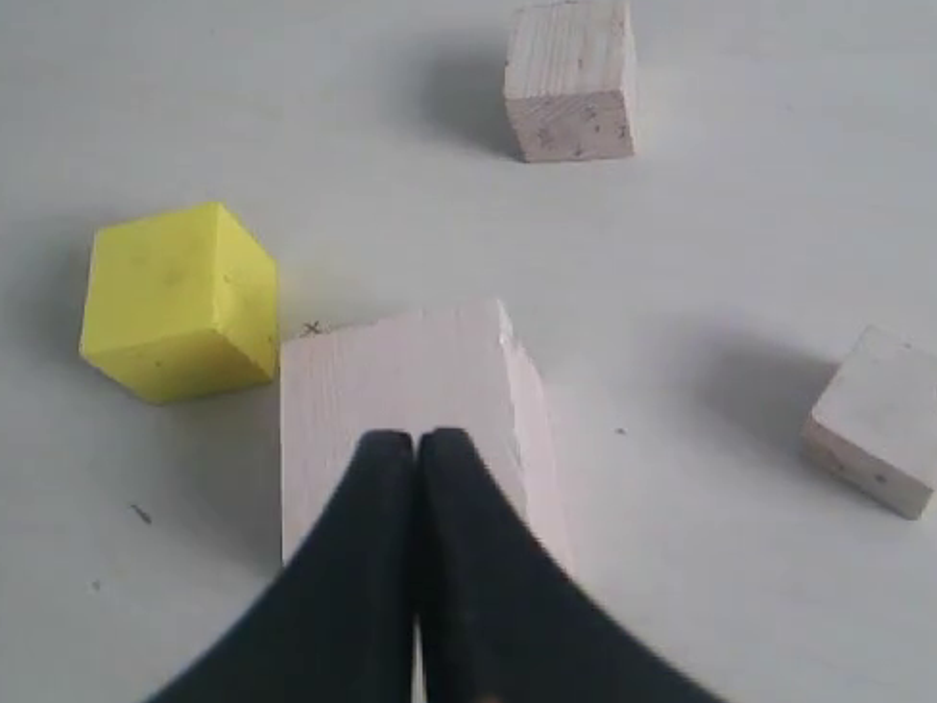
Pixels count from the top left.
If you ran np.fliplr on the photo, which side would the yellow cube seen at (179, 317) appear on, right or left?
right
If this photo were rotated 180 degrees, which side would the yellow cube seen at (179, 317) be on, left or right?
right
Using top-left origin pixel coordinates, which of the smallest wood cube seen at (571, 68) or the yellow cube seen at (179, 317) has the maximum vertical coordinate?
the yellow cube
